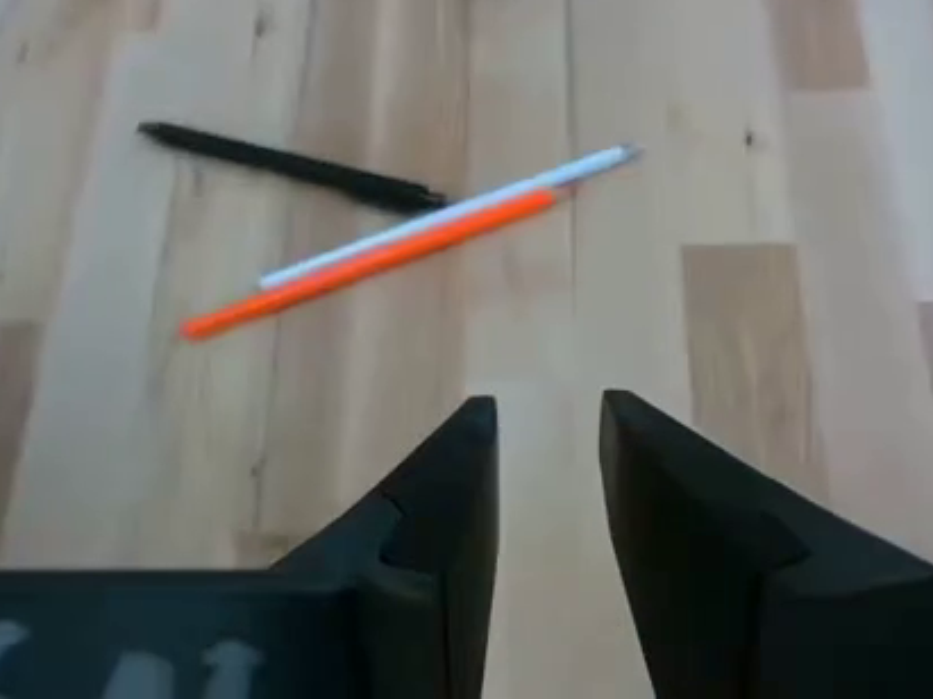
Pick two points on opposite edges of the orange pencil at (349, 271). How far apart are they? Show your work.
Physical size ≈ 16.4 cm
Edges: (182, 335), (554, 193)
Size in pixels = √((554 - 182)² + (335 - 193)²) = 398 px
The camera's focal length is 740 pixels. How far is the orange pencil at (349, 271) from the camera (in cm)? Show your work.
Distance = focal length · physical size / size in pixels = 740 · 16.4 / 398 = 30.5 cm
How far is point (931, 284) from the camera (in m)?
0.291
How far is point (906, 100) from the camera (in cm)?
32.0
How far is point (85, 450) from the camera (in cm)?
28.9
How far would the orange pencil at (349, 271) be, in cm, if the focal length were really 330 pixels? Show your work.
Distance = focal length · physical size / size in pixels = 330 · 16.4 / 398 = 13.6 cm
